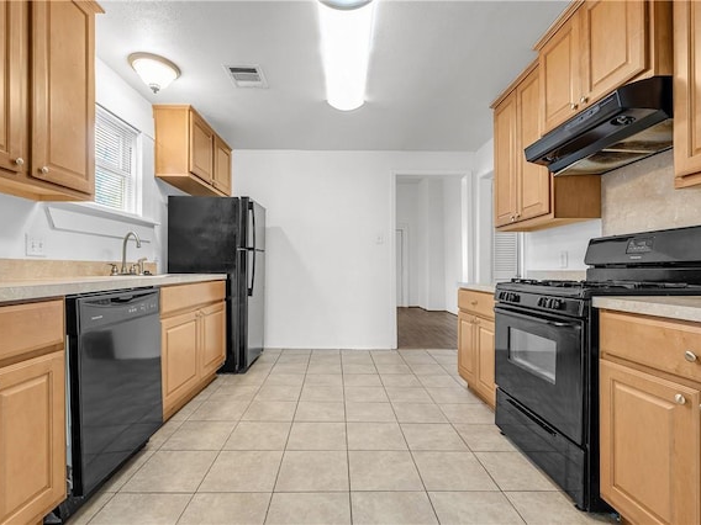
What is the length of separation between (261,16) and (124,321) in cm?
186

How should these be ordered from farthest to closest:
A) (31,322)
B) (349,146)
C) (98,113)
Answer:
(349,146) > (98,113) > (31,322)

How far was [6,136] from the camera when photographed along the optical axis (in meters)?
1.50

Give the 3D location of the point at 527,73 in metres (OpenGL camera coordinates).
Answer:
(1.25, 1.34, -2.58)

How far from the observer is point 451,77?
2800 millimetres

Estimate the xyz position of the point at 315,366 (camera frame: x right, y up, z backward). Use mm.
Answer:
(-362, -1071, -3739)

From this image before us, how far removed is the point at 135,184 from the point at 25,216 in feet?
3.99

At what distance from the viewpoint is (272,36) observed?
2301 mm

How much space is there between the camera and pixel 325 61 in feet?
8.50

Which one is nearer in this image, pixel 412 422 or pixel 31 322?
pixel 31 322

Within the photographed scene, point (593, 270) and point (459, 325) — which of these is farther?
point (459, 325)

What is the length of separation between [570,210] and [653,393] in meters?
1.50

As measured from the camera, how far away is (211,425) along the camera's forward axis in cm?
231

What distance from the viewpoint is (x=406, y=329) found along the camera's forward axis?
585 centimetres

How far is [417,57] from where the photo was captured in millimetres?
2525

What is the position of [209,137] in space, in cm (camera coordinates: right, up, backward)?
(-148, 131, -381)

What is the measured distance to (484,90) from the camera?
119 inches

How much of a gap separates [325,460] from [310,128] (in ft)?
10.4

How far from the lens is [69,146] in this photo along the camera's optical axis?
1.84m

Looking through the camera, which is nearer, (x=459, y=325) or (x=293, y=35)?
(x=293, y=35)

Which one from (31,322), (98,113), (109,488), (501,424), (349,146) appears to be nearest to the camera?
(31,322)

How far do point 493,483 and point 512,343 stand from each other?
765mm

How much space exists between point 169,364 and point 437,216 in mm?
6910
